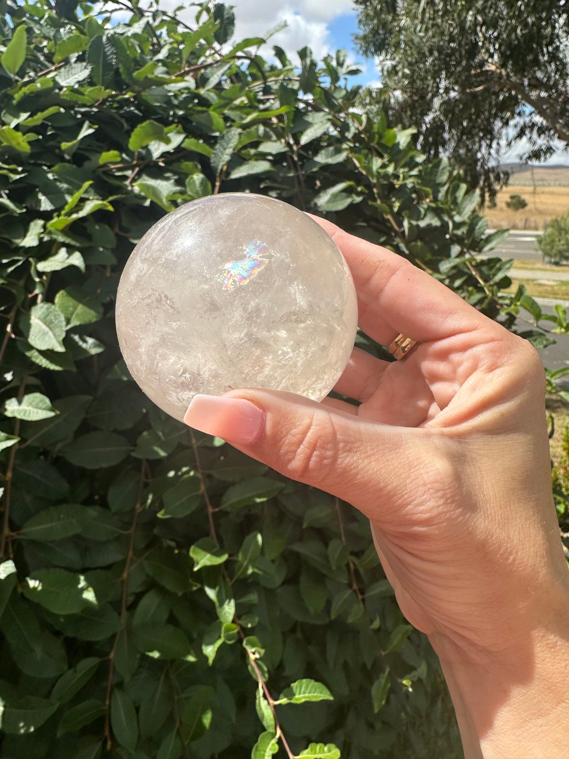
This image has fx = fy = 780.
> Estimate the real-world distance between the crystal ball located at (234, 302) and the surface at (149, 316). Roughly is fine. Tell me briefly.
The distance is about 26 millimetres.
> Calculate the distance from the surface at (104, 57) to the surface at (297, 414). Roughly is fine. Tell me briefly.
roughly 168 millimetres
> The surface at (297, 414): less than 400 millimetres from camera? Yes or no?
yes
